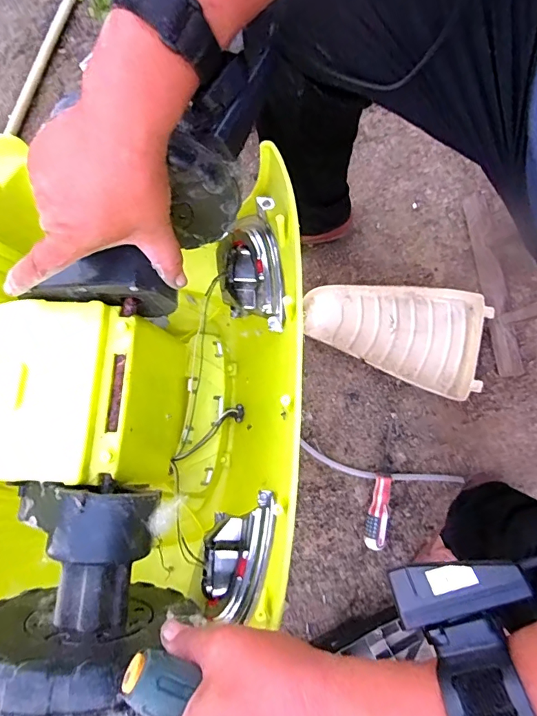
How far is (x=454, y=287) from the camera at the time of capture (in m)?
0.766

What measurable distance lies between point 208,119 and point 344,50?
15.7cm

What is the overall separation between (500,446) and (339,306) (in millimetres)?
346

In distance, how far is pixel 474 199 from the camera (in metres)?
0.750

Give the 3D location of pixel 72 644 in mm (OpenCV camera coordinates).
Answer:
(-127, 187, 284)

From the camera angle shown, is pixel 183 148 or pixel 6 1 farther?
pixel 6 1

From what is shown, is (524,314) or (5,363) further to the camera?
(524,314)

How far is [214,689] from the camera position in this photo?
0.234 m

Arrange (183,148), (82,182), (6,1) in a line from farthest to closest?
(6,1)
(183,148)
(82,182)

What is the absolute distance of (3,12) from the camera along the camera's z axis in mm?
968

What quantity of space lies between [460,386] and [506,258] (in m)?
0.257

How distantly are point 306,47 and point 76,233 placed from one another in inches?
10.14

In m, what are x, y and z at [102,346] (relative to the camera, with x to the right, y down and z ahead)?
(-0.138, -0.009, 0.363)

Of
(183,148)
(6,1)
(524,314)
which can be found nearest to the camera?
(183,148)

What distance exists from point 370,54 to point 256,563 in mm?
460

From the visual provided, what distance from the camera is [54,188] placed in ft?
0.937

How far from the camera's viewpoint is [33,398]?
1.161 feet

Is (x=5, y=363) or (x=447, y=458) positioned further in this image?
(x=447, y=458)

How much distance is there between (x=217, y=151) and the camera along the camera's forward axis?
338 mm

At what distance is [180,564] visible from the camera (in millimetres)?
475

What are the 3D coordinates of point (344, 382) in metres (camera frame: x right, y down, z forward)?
(0.131, 0.042, 0.754)

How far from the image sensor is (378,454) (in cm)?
71.8

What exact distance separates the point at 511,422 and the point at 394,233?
1.243 ft
